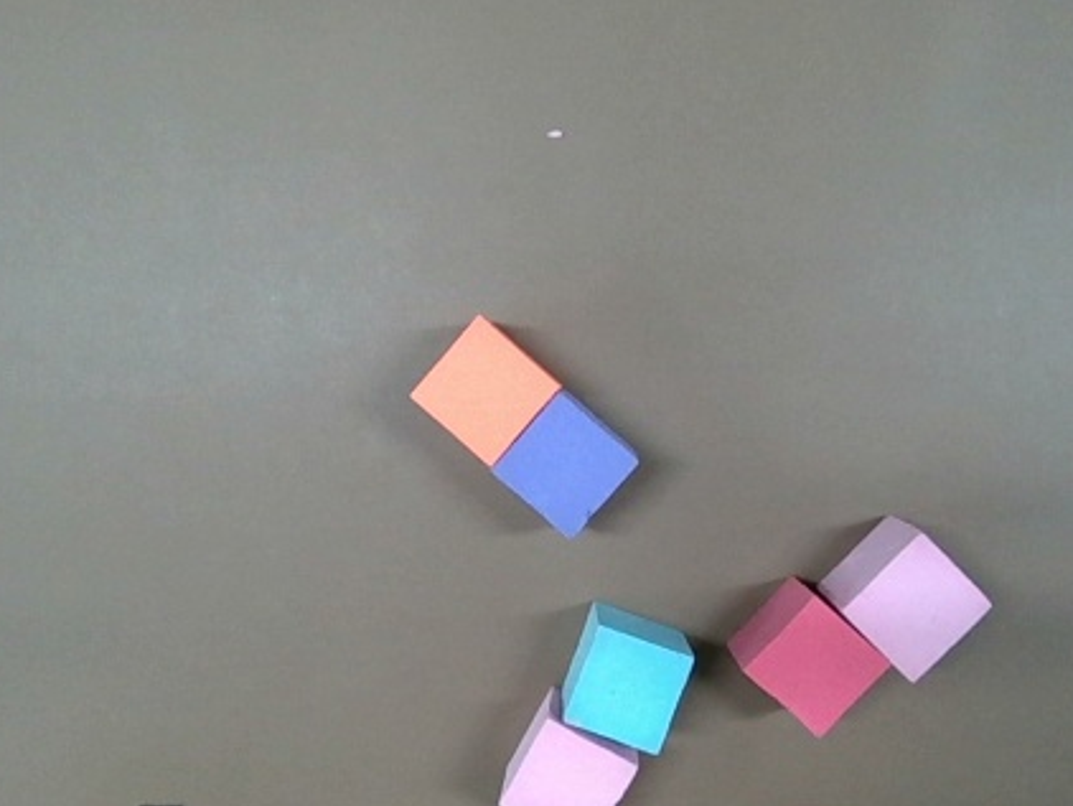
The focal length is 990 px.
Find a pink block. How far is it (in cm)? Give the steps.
Location: (908, 598)
Edges: (856, 546), (955, 645)
Size in pixels = √((955 - 856)² + (645 - 546)²) = 140 px
Real size ≈ 7.8 cm
Distance from the camera = focal length · real size / size in pixels = 990 · 7.8 / 140 = 55.2 cm
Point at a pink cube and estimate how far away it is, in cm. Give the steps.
Location: (802, 654)
Edges: (759, 612), (854, 701)
Size in pixels = √((854 - 759)² + (701 - 612)²) = 130 px
Real size ≈ 7.3 cm
Distance from the camera = focal length · real size / size in pixels = 990 · 7.3 / 130 = 55.6 cm
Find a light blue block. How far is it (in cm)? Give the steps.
Location: (631, 662)
Edges: (574, 659), (679, 697)
Size in pixels = √((679 - 574)² + (697 - 659)²) = 112 px
Real size ≈ 6.4 cm
Distance from the camera = focal length · real size / size in pixels = 990 · 6.4 / 112 = 56.6 cm
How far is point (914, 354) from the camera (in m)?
0.592
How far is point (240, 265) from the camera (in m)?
0.595
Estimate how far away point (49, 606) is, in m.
0.624
